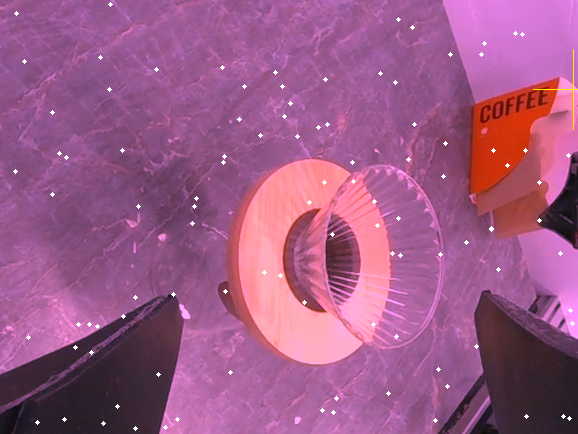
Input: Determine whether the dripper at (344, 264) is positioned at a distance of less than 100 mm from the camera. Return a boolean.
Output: False
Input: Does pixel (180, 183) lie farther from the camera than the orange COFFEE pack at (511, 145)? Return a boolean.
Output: False
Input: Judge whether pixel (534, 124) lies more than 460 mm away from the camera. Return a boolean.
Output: True
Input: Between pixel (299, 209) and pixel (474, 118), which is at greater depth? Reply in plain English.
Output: Looks like pixel (474, 118).
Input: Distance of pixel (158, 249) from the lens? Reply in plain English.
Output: Its depth is about 404 mm.
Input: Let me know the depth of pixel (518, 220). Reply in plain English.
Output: Roughly 624 mm from the viewpoint.
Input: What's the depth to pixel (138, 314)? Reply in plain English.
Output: Approximately 127 mm.
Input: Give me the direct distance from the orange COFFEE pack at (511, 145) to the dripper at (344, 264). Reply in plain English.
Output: About 415 mm, straight-line.
